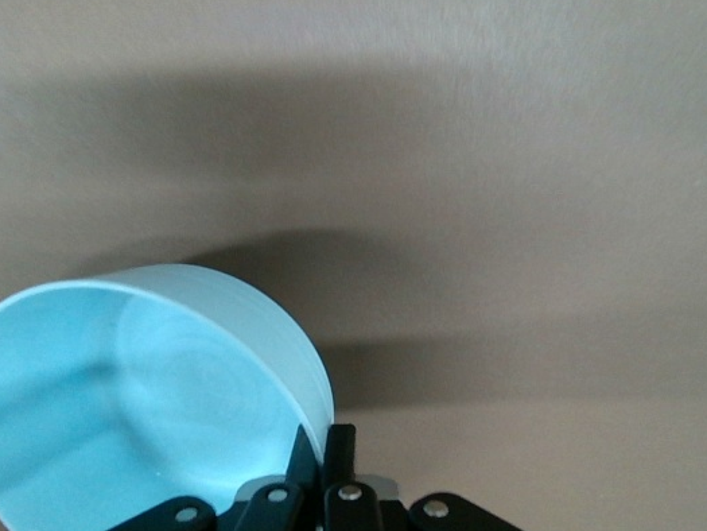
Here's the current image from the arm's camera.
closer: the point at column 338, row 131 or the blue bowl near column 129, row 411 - the point at column 338, row 131
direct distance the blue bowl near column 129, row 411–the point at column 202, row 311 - 95mm
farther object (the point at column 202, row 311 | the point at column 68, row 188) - the point at column 68, row 188
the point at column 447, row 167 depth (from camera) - 174mm
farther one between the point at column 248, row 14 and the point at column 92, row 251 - the point at column 92, row 251
